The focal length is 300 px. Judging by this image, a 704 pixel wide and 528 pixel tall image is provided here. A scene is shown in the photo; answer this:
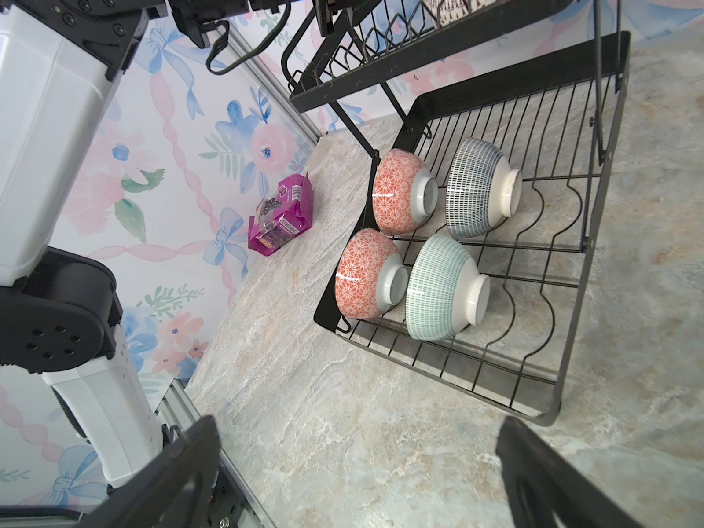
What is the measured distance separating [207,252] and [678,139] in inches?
33.02

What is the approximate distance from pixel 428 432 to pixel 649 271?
266 mm

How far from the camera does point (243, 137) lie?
0.781m

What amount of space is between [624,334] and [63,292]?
19.74 inches

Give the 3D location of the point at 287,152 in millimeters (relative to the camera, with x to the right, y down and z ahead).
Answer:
(-188, -304, 871)

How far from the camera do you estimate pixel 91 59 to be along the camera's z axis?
203 millimetres

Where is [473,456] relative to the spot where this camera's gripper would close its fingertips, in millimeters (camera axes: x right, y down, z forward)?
(118, 128, 195)

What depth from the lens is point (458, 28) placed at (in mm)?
202

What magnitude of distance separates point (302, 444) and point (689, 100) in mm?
614

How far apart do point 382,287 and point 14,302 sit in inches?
12.63

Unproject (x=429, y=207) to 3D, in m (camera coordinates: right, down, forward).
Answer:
(0.110, -0.074, 0.413)

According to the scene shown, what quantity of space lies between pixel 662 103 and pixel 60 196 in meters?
0.613

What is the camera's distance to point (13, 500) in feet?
1.817

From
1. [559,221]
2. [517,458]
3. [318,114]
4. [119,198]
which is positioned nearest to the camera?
[517,458]

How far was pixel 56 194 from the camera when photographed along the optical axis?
233 mm

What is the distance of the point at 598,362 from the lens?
26.4cm

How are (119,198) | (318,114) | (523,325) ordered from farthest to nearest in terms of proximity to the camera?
(318,114)
(119,198)
(523,325)

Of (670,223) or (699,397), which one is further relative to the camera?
(670,223)

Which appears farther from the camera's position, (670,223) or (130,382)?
(130,382)

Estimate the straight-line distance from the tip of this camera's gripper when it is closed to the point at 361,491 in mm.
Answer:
313

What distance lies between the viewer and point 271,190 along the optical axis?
848 millimetres

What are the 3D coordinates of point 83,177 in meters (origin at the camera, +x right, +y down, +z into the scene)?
(-0.503, -0.152, 0.574)

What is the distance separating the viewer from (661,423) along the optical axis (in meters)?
0.224

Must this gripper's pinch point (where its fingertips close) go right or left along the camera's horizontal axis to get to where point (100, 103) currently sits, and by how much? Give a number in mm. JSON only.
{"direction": "left", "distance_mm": 184}

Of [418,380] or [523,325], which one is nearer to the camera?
[523,325]

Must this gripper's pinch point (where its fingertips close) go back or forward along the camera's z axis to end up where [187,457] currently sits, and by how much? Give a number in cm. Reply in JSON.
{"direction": "back", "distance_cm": 2.3}

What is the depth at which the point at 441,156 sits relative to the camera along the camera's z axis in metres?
0.502
